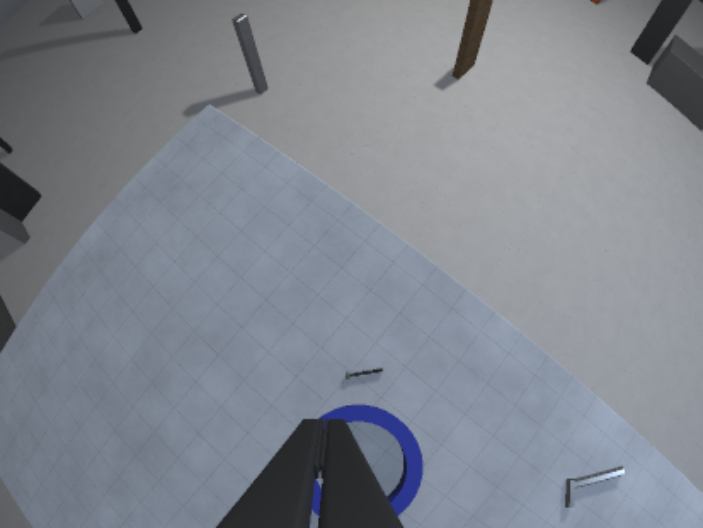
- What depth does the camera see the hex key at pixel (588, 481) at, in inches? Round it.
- Around 11in.
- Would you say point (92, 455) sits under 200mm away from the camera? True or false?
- False.
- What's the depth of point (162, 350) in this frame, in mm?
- Around 330mm.
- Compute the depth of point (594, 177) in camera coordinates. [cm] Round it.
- Around 140cm.
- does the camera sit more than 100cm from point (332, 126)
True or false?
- True.
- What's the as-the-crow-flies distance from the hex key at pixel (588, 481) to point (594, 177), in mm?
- Around 1489mm.
